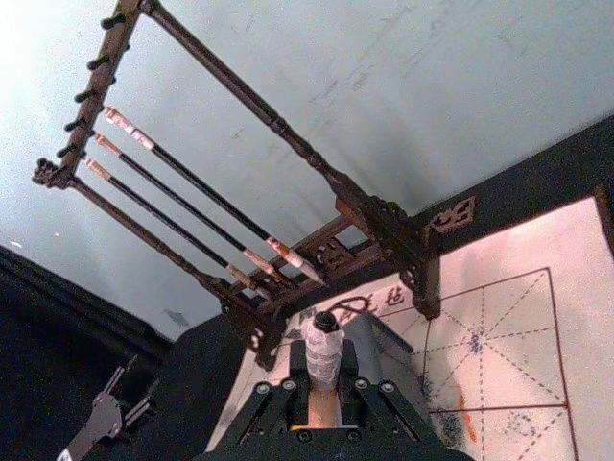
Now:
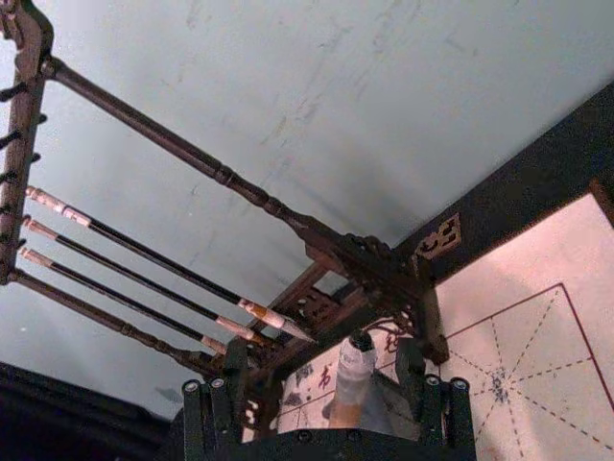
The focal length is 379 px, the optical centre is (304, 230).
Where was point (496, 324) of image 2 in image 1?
[485, 293]
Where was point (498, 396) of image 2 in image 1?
[473, 348]
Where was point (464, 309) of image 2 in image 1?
[461, 278]
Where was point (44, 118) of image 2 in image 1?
[129, 48]
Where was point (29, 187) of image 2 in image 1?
[106, 107]
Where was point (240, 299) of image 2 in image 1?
[268, 236]
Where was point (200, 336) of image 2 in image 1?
[226, 264]
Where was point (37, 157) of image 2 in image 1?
[114, 81]
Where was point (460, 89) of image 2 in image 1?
[501, 83]
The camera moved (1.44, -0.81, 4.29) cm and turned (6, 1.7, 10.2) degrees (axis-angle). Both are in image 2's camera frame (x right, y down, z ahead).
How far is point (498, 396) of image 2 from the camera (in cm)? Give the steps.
In image 1: (473, 348)
Lens distortion: small
Without the rotation = (473, 348) rotated by (-6, -1.7, -10.2) degrees = (487, 359)
Shift in y = 359 - 396 = -37 px
Pixels from centre = 359 - 230 = 129 px
Depth = (focal length × move down - pixels from centre × move ahead) / shift = (379 × (-0.81) - 129 × 4.29) / (-37) = (-306.99 - 553.41) / (-37) = -860.4 / (-37) = 23.3 cm
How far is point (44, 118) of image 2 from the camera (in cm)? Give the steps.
In image 1: (129, 48)
Lens distortion: small
Without the rotation = (129, 48) rotated by (-6, -1.7, -10.2) degrees = (97, 126)
Shift in x = 97 - 44 = 53 px
Pixels from centre = 97 - 304 = -207 px
Depth = (focal length × move right - pixels from centre × move ahead) / shift = (379 × 1.44 - (-207) × 4.29) / 53 = (545.76 - (-888.03)) / 53 = 1433.79 / 53 = 27.1 cm
